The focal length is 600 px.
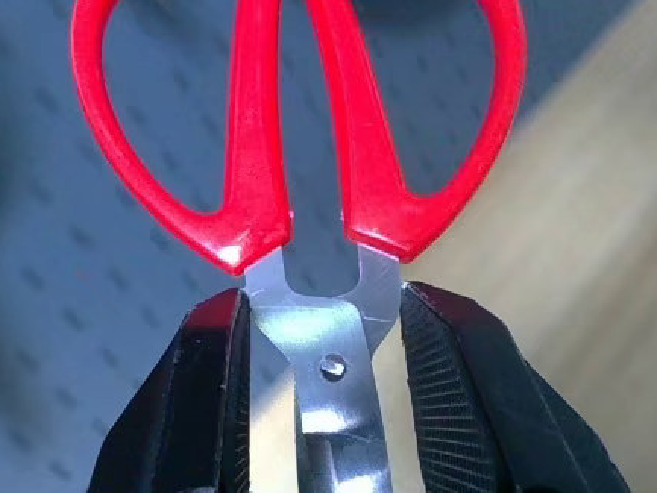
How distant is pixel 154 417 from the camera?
0.067 m

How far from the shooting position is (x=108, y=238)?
235 mm

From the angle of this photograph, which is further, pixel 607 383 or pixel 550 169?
pixel 550 169

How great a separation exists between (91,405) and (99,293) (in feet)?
0.168

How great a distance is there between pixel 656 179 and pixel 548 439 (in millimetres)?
294

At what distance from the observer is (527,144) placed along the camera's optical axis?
0.380 m

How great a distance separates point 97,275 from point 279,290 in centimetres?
16.5

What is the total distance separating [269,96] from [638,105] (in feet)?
1.080

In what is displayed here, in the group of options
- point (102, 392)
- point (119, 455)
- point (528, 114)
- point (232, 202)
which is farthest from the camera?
point (528, 114)

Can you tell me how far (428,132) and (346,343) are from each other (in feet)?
0.855

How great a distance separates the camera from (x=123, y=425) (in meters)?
0.067

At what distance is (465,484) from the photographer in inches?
2.81

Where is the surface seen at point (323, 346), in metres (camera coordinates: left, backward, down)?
(0.001, -0.094, 0.016)

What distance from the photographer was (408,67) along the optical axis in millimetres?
316

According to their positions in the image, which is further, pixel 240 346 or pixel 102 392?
pixel 102 392

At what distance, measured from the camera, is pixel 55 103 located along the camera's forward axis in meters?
0.209

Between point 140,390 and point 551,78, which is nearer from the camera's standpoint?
point 140,390

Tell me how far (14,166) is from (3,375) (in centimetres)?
8.3

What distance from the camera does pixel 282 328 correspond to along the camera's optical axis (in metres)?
0.094

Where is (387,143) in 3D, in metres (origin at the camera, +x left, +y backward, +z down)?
(-0.009, -0.102, -0.017)

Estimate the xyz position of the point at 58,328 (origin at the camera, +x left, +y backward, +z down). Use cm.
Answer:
(11.0, -23.0, 3.3)

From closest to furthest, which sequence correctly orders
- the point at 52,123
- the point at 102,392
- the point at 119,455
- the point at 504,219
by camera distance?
the point at 119,455, the point at 52,123, the point at 102,392, the point at 504,219

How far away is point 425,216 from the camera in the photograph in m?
0.099
